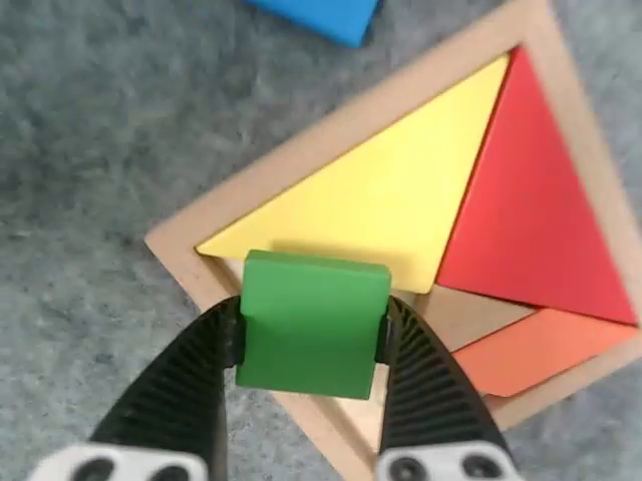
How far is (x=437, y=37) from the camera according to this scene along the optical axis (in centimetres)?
12.5

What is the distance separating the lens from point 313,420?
0.155 meters

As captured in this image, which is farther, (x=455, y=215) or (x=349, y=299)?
(x=455, y=215)

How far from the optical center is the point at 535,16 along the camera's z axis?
0.119m

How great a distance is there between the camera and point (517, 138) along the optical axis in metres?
0.129

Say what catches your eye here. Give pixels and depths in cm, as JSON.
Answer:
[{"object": "wooden tray", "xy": [186, 246], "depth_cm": 13.1}, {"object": "green square", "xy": [313, 342], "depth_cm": 11.7}]

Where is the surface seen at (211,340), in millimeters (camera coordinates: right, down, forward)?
(-24, 24, 104)

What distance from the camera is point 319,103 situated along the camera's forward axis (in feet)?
0.414

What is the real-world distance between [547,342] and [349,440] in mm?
75

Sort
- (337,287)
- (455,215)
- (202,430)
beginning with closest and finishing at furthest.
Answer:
(202,430) → (337,287) → (455,215)

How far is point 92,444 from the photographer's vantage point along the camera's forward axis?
75 mm

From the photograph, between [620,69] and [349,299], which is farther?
[620,69]

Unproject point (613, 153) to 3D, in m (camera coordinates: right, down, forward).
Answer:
(0.093, -0.026, 0.143)

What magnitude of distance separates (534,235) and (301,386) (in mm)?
83

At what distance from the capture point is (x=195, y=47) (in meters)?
0.119

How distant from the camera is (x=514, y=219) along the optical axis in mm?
137

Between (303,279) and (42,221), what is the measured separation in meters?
0.076

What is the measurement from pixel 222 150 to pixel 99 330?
0.223 ft
